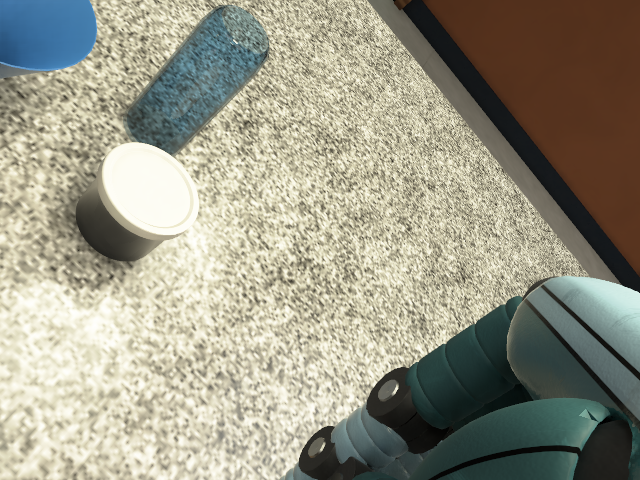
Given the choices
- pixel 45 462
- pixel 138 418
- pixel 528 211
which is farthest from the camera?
pixel 528 211

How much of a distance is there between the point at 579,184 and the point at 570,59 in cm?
80.9

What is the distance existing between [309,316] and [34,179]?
0.255 meters

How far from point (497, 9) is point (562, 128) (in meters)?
0.826

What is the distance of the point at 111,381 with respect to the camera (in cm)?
40.2

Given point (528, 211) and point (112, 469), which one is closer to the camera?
point (112, 469)

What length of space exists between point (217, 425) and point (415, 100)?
0.640 metres

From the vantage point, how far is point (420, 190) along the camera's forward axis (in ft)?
2.669

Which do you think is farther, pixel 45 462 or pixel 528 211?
pixel 528 211

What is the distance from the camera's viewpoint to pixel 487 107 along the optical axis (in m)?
3.837

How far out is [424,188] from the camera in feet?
2.702

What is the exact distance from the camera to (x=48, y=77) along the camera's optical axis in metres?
0.480

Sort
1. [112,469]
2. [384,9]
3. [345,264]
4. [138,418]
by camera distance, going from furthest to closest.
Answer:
1. [384,9]
2. [345,264]
3. [138,418]
4. [112,469]

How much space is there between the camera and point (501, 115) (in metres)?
3.832

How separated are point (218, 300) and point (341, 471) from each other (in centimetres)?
37.5

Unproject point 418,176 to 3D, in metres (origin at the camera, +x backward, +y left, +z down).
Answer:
(-0.828, -0.133, -0.086)

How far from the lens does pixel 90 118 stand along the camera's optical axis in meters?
0.490

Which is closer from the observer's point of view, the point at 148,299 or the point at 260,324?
the point at 148,299

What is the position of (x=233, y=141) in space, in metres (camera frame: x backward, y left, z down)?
(-0.597, 0.084, -0.096)

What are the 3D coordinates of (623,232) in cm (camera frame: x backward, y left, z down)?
(-397.8, -196.6, -4.9)

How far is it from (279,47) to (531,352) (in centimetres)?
68.8

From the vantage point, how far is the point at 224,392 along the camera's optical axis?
45.8 centimetres

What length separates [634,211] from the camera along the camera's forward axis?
3.879 m
